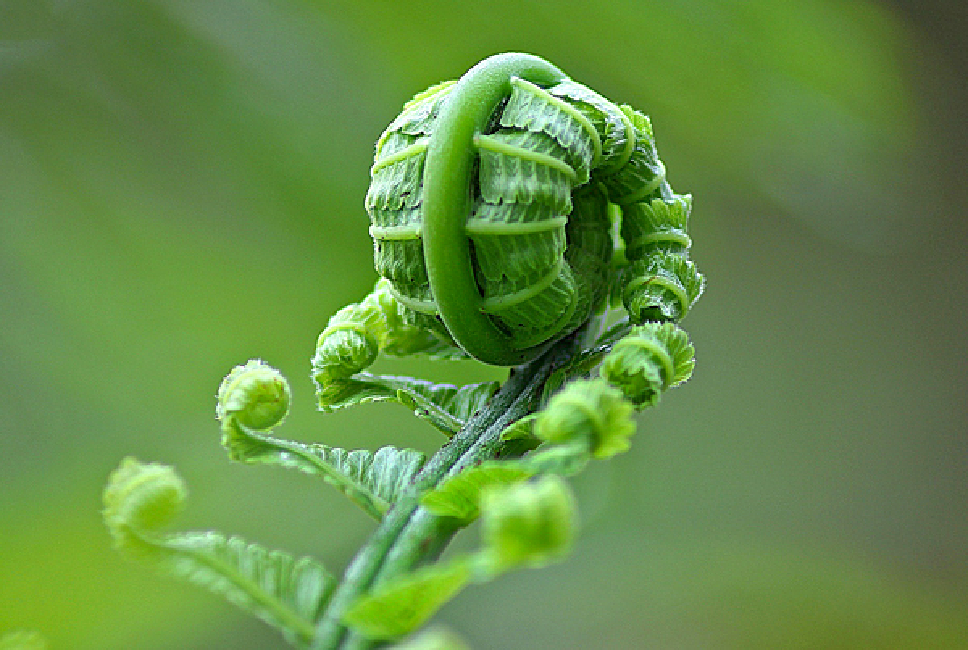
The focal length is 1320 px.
Prompt: What distance separates the young fern leaf at (333, 465) from the camera?
Response: ~0.10 metres

